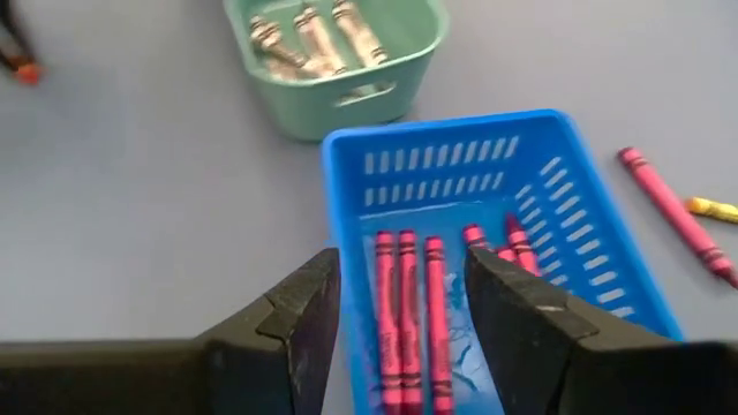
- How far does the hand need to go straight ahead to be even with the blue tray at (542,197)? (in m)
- About 0.078 meters along the axis.
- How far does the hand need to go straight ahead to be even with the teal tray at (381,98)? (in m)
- About 0.113 meters along the axis.
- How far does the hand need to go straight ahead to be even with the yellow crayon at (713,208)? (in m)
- About 0.097 meters along the axis.
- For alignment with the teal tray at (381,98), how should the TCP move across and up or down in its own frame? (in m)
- It's 0.003 meters to the left and 0.039 meters up in the gripper's frame.
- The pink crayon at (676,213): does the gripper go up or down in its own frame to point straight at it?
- You'd move down.
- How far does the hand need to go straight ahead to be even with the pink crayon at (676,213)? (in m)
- About 0.094 meters along the axis.
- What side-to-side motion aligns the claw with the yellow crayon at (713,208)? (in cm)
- About 18.1 centimeters to the right, I think.
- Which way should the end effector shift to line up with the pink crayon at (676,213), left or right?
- Easy: right.
